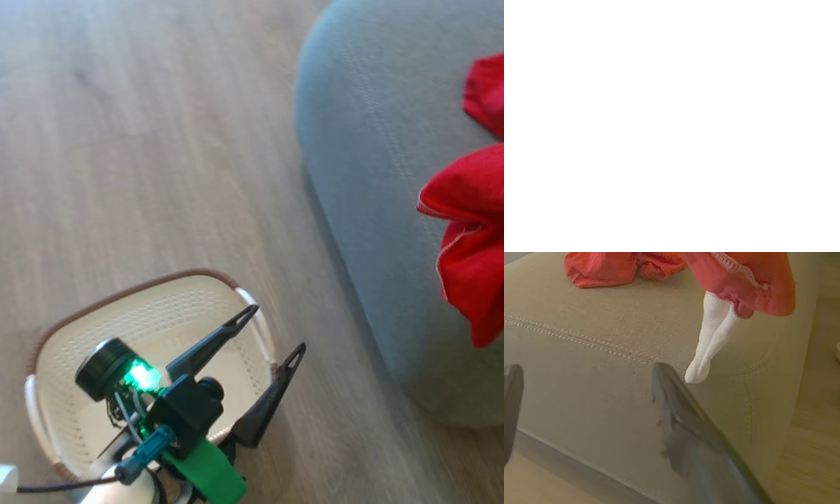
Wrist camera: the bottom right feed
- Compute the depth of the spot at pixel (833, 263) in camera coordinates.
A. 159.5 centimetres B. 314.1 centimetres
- A. 159.5 centimetres
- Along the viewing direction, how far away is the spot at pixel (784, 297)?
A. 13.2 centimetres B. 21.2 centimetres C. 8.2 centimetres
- B. 21.2 centimetres
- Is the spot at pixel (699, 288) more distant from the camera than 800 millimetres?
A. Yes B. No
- B. No
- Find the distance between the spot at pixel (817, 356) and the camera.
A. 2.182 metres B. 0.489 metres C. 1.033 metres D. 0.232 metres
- C. 1.033 metres
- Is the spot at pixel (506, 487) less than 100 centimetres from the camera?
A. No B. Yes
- B. Yes
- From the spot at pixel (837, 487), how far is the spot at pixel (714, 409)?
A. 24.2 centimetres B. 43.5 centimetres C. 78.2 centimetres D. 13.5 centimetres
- B. 43.5 centimetres
